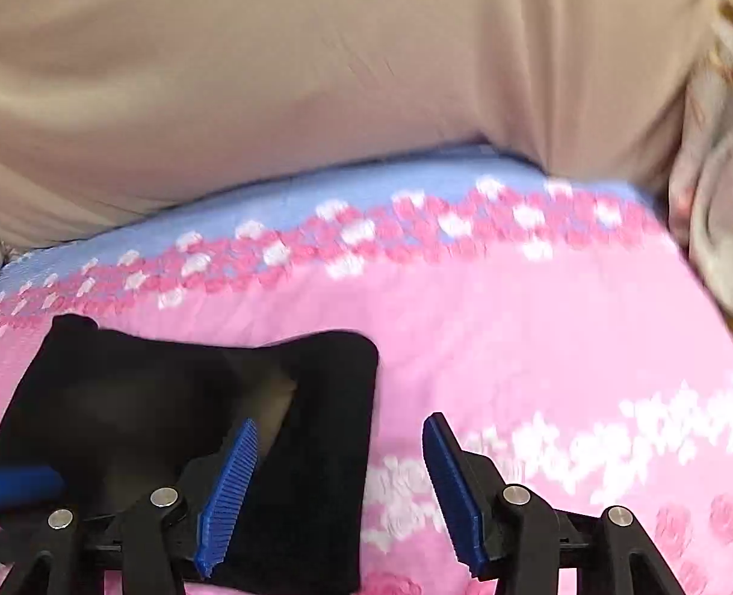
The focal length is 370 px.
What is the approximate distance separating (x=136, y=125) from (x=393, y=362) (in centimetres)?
38.3

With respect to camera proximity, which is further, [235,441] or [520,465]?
[520,465]

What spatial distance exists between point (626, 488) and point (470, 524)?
0.661 feet

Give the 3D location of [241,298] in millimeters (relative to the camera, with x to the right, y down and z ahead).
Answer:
(-124, 0, 358)

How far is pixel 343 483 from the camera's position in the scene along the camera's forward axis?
201 mm

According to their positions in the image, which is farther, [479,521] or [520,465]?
[520,465]

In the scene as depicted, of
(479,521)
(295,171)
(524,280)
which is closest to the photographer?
(479,521)

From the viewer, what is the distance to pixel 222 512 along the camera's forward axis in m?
0.077

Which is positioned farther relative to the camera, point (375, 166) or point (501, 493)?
point (375, 166)

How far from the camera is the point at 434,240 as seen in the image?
15.27 inches

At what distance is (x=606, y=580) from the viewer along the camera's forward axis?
4.9 cm

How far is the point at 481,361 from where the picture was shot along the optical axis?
0.900ft

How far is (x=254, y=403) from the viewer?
0.821 ft

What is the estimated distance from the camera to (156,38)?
26.3cm

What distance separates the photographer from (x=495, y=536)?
6.7 centimetres

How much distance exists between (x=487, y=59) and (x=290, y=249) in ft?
1.034

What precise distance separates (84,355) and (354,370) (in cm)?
27.0

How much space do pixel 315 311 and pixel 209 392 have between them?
11.9 centimetres

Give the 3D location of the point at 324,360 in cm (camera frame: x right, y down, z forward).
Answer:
(-3.1, 4.5, 26.6)

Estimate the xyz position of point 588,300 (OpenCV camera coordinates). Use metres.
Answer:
(0.209, -0.001, 0.307)

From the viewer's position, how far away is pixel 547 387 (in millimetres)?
250

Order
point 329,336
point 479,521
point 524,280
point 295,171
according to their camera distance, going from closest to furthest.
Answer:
point 479,521 < point 329,336 < point 524,280 < point 295,171

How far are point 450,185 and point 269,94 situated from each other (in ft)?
0.805
